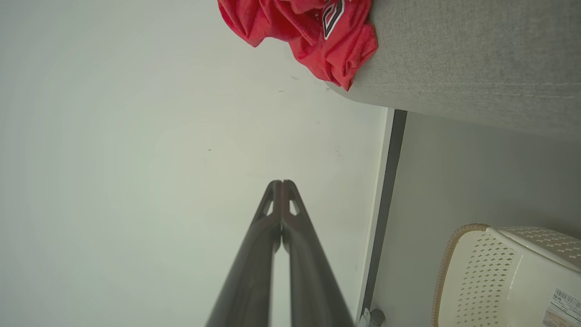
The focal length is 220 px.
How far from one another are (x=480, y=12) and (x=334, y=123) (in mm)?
529

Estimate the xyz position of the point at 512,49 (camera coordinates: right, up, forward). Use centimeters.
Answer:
(12.1, 7.2, 11.0)

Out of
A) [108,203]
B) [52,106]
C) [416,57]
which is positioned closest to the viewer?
[416,57]

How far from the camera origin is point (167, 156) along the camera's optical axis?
2.031 feet

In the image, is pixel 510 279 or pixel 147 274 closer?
pixel 510 279

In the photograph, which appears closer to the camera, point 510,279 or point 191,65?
point 510,279

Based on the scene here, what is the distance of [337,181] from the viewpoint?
2.359 feet

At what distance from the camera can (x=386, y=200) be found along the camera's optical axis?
76.5cm

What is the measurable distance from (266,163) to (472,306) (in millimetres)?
597

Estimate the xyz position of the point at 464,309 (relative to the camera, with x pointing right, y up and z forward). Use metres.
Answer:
(0.361, -0.265, 0.433)

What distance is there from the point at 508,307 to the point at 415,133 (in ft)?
1.509

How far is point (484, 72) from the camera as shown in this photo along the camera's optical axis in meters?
0.132

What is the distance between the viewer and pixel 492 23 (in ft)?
0.368

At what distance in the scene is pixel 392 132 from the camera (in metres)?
0.666

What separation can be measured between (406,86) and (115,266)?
3.219 ft

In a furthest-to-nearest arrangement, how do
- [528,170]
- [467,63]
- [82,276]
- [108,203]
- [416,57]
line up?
1. [82,276]
2. [108,203]
3. [528,170]
4. [416,57]
5. [467,63]

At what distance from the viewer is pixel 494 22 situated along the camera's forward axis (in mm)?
111

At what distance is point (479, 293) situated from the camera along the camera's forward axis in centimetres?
42.4

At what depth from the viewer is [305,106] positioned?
2.002 ft

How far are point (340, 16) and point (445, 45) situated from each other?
0.340 feet

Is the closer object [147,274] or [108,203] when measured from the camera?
[108,203]

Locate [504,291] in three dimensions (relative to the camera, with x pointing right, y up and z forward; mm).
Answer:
(435, -222, 416)

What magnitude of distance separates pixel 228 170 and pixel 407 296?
0.708 meters
